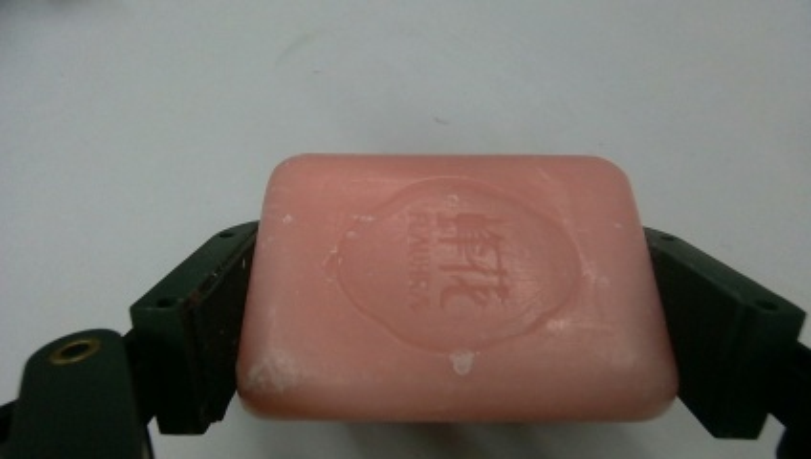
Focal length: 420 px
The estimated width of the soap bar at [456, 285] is 4.9 centimeters.
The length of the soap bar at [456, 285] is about 7.4 centimeters.
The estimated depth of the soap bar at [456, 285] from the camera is 7.2 centimeters.
